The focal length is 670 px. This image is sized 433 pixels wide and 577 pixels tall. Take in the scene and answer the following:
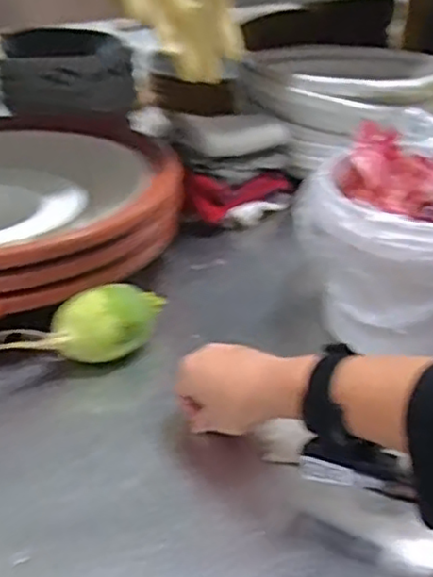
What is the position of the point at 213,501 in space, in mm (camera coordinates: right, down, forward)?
(-2, 165, 513)

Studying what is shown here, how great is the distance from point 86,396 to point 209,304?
0.189 m

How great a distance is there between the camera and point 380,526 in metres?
0.487

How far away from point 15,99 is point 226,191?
41.4 cm

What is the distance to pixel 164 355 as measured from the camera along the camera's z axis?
2.227 ft

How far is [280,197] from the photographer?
3.076 ft

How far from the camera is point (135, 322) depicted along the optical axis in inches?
25.60

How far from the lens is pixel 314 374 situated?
451 millimetres

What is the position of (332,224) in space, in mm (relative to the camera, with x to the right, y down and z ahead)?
(105, -57, 600)

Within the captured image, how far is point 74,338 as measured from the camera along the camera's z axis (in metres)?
0.624

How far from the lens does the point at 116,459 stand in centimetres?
55.3

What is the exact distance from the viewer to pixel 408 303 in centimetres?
59.2

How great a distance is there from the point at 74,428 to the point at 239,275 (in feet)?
0.972

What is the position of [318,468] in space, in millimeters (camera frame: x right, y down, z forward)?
(75, 133, 482)

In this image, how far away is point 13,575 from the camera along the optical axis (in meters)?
0.460

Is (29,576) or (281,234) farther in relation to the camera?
(281,234)

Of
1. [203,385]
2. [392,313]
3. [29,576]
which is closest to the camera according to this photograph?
[29,576]

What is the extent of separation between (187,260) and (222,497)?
0.375 metres

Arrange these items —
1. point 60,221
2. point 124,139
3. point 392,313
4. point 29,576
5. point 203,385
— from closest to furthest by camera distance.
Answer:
point 29,576
point 203,385
point 392,313
point 60,221
point 124,139

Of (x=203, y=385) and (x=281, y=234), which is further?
(x=281, y=234)

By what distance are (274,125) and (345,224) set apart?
34.2 centimetres

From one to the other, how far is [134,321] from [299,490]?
9.23 inches
